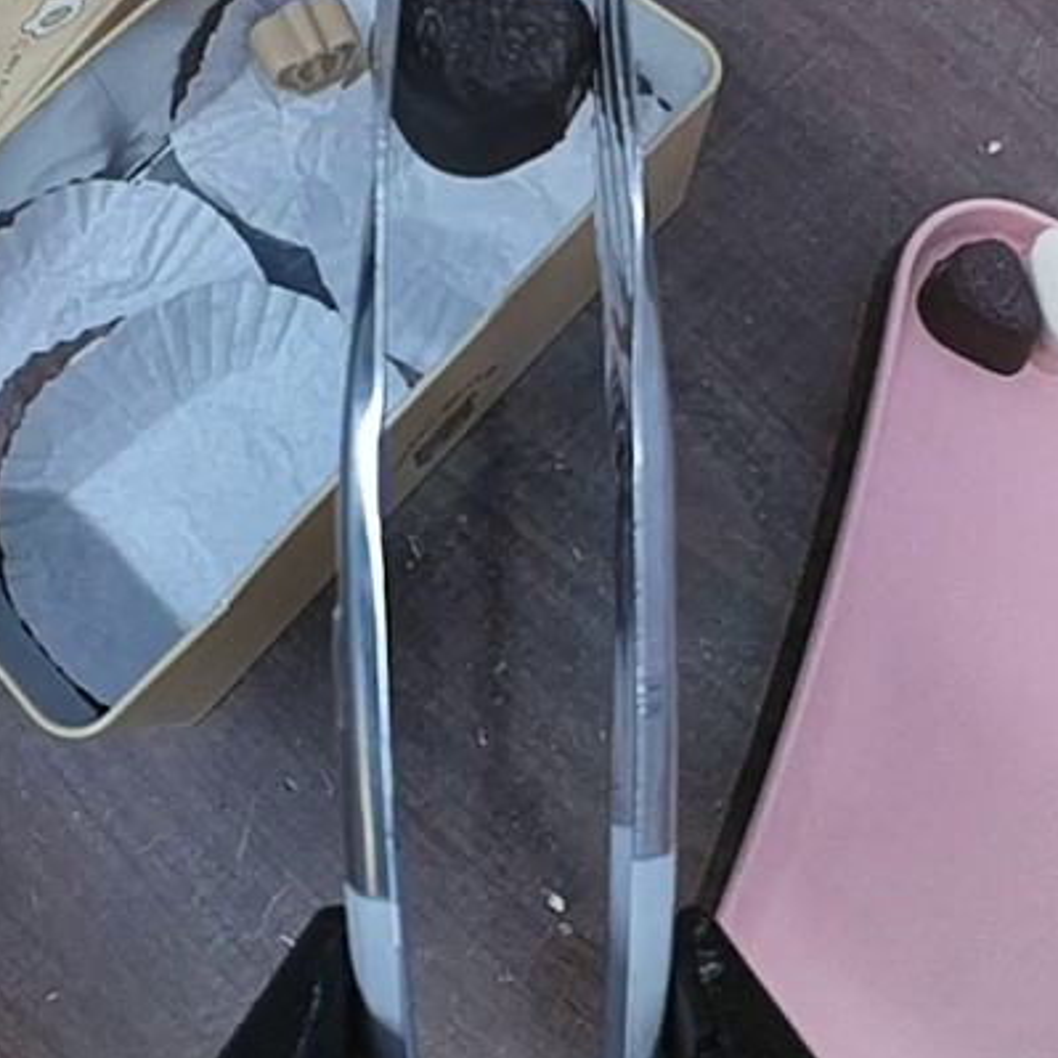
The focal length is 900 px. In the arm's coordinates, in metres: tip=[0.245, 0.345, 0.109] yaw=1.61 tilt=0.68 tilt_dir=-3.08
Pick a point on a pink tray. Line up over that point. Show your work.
Pink tray: pixel (1032, 881)
Going straight down, the gripper lands at: (525, 834)
Offset right in the image ≈ 0.122 m
Offset up in the image ≈ -0.024 m
Image right, in the arm's axes = (cos(yaw), sin(yaw)) = (cos(1.61), sin(1.61)) = (-0.039, 0.999)
Image up, in the arm's axes = (-sin(yaw), cos(yaw)) = (-0.999, -0.039)
Move = offset right × image right + offset up × image up = 0.122 × (-0.039, 0.999) + (-0.024) × (-0.999, -0.039) = (0.019, 0.123) m
Goal = tip + move = (0.245, 0.345) + (0.019, 0.123) = (0.264, 0.468) m
Distance to move = √(0.019² + 0.123²) = 0.124 m
Lined up before the move (within 0.02 m)? 0.124 ≥ 0.02, so no
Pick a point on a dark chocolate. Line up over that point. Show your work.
Dark chocolate: pixel (497, 46)
Going straight down, the gripper lands at: (525, 834)
Offset right in the image ≈ 0.000 m
Offset up in the image ≈ 0.109 m
Image right, in the arm's axes = (cos(yaw), sin(yaw)) = (cos(1.61), sin(1.61)) = (-0.039, 0.999)
Image up, in the arm's axes = (-sin(yaw), cos(yaw)) = (-0.999, -0.039)
Move = offset right × image right + offset up × image up = 0.000 × (-0.039, 0.999) + 0.109 × (-0.999, -0.039) = (-0.109, -0.004) m
Goal = tip + move = (0.245, 0.345) + (-0.109, -0.004) = (0.136, 0.341) m
Distance to move = √((-0.109)² + (-0.004)²) = 0.109 m
Lined up before the move (within 0.02 m)? 0.109 ≥ 0.02, so no
